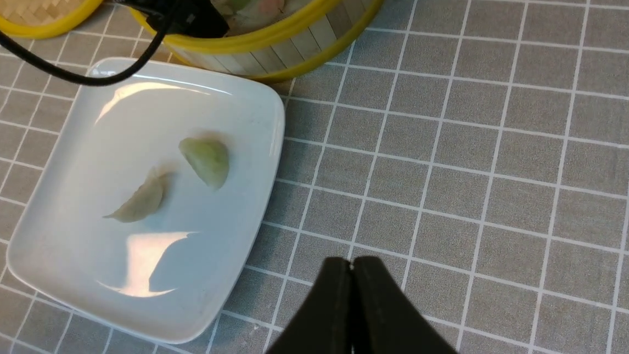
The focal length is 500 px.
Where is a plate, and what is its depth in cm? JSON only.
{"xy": [84, 222], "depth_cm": 47.4}
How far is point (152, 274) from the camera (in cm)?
43.8
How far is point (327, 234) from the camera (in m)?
0.411
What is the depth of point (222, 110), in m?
0.468
